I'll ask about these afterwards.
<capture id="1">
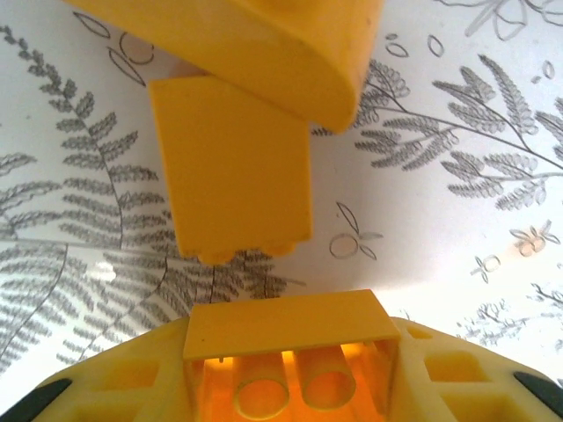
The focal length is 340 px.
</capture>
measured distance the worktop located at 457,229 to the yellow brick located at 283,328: 6.4 cm
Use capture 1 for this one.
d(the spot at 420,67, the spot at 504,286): 8.0 cm
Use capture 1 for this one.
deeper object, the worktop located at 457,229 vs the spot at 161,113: the worktop located at 457,229
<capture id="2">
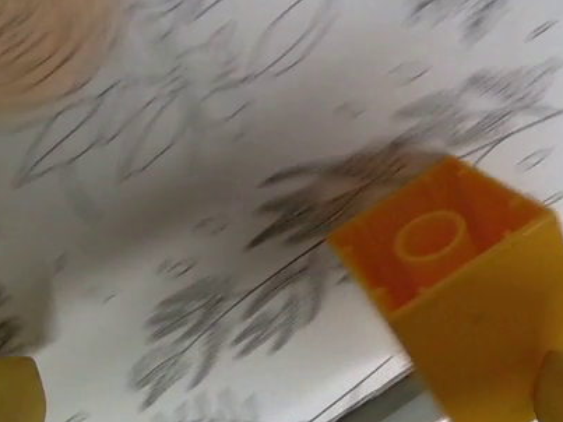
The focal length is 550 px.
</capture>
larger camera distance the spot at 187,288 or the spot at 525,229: the spot at 187,288
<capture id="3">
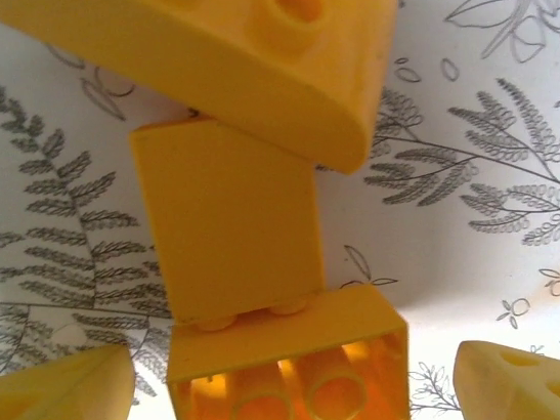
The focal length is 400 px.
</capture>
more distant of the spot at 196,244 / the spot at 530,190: the spot at 530,190
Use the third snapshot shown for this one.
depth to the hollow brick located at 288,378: 8.6 cm
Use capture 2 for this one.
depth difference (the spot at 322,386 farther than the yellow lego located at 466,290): 3.9 cm
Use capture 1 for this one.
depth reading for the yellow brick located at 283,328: 7.9 cm
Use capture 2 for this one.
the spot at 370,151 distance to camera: 10.7 cm
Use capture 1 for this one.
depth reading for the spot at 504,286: 11.6 cm
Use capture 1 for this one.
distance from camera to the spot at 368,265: 10.5 cm
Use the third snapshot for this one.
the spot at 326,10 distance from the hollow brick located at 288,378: 7.1 cm
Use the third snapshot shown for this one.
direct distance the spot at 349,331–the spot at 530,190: 6.5 cm
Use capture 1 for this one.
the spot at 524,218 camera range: 10.8 cm
